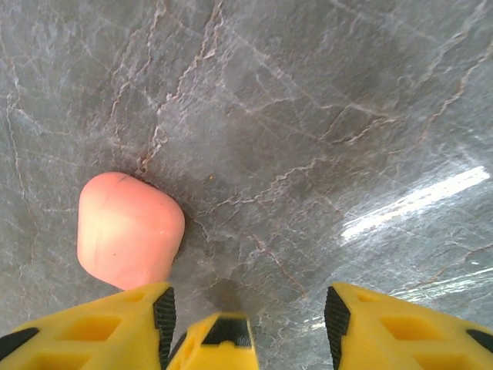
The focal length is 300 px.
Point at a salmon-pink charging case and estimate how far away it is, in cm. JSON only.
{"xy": [131, 223], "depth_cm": 11.9}
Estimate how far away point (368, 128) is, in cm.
9.6
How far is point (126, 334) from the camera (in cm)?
6.2
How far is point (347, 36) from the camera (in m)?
0.084
